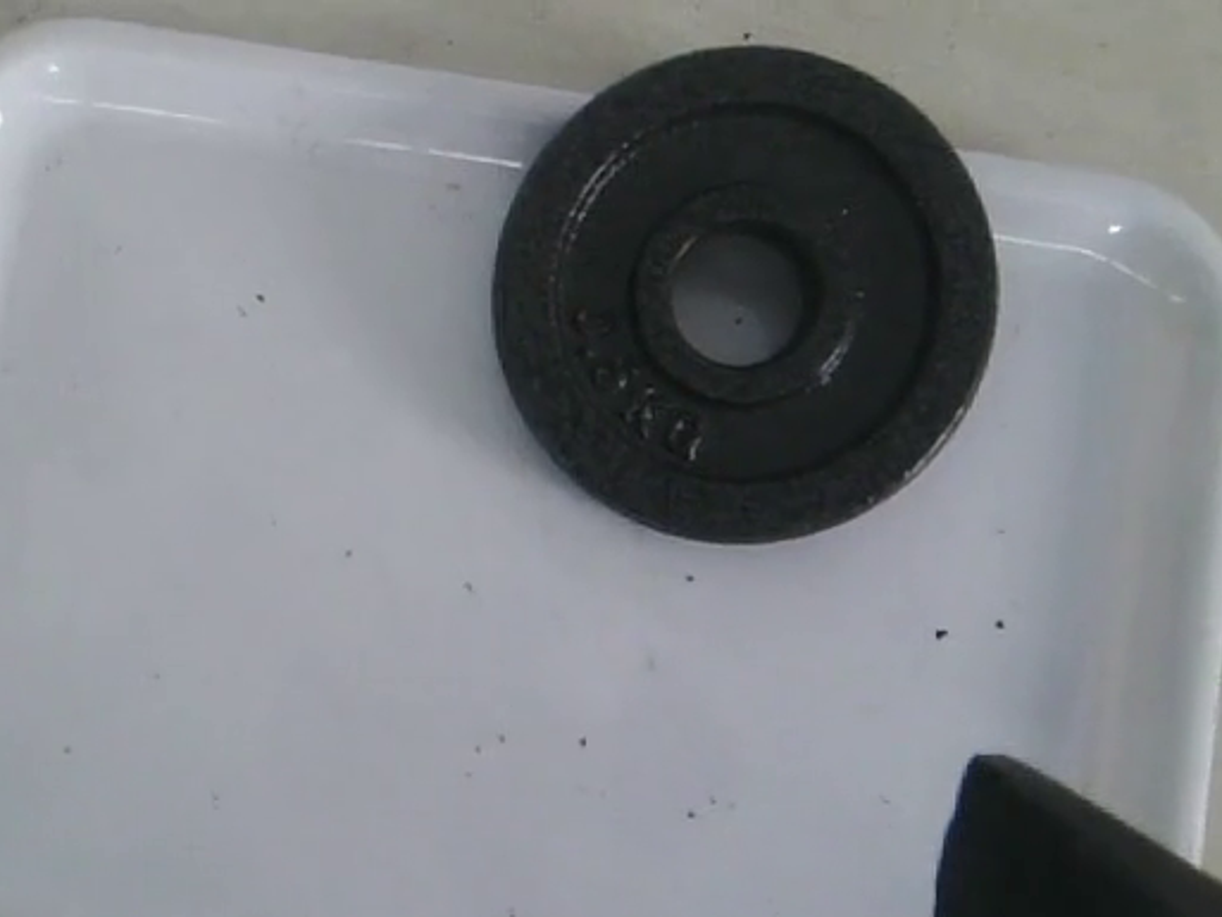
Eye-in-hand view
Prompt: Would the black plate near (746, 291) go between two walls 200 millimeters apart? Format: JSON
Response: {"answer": true}

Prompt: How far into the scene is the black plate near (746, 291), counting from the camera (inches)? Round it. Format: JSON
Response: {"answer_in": 9}

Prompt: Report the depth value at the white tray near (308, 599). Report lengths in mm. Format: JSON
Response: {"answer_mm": 230}

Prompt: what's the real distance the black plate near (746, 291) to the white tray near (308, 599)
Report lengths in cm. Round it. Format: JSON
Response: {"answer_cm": 10}

